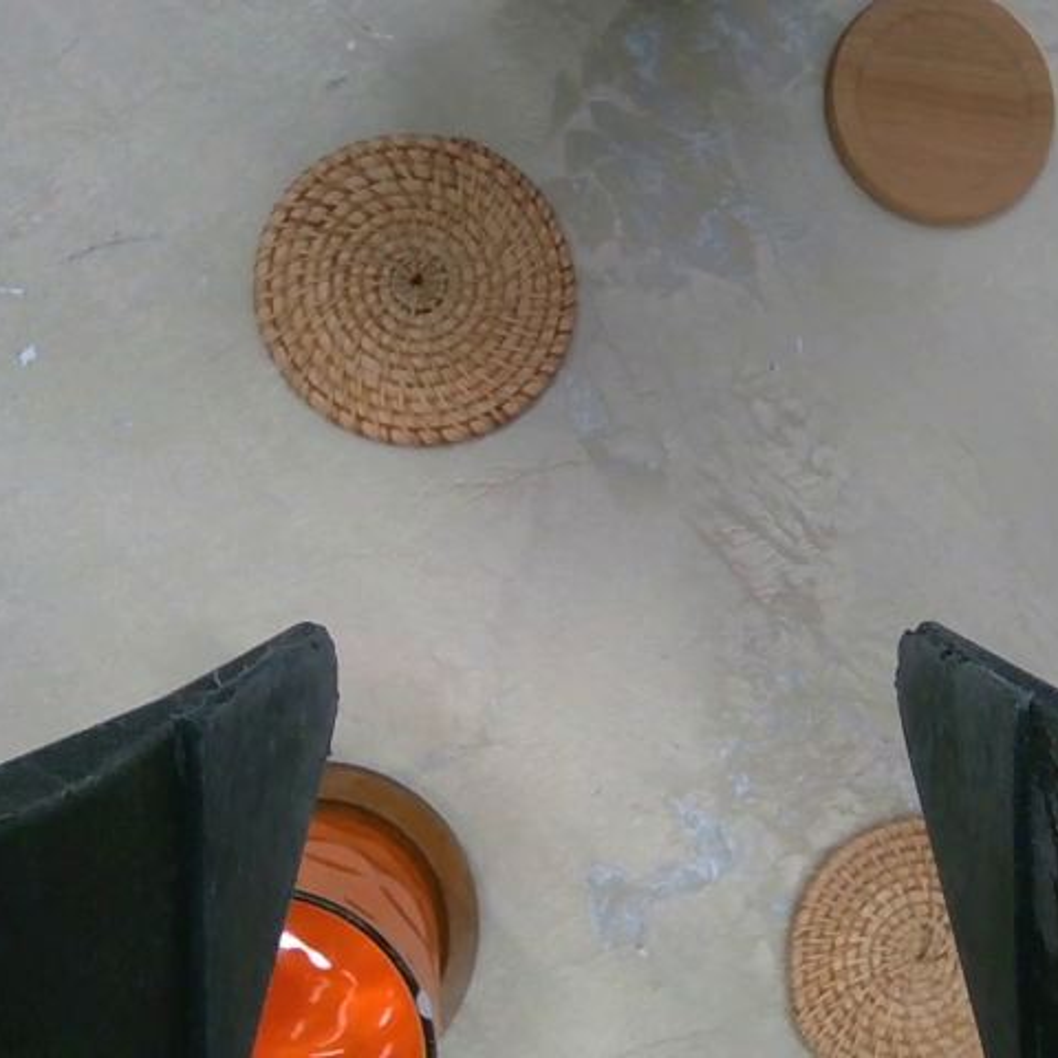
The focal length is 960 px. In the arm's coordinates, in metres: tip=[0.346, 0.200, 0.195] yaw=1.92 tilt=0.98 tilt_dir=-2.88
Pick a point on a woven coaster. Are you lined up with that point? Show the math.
Woven coaster: at (417, 276)
Where the gripper would land if it went straight down: (548, 629)
Offset right in the picture ≈ -0.046 m
Offset up in the picture ≈ 0.120 m
Picture right, in the arm's axes = (cos(yaw), sin(yaw)) = (cos(1.92), sin(1.92)) = (-0.342, 0.940)
Picture up, in the arm's axes = (-sin(yaw), cos(yaw)) = (-0.940, -0.342)
Move = offset right × picture right + offset up × picture up = -0.046 × (-0.342, 0.940) + 0.120 × (-0.940, -0.342) = (-0.097, -0.084) m
Goal = tip + move = (0.346, 0.200) + (-0.097, -0.084) = (0.249, 0.116) m
Distance to move = √((-0.097)² + (-0.084)²) = 0.128 m
Lined up (within 0.02 m)? 0.128 ≥ 0.02, so no
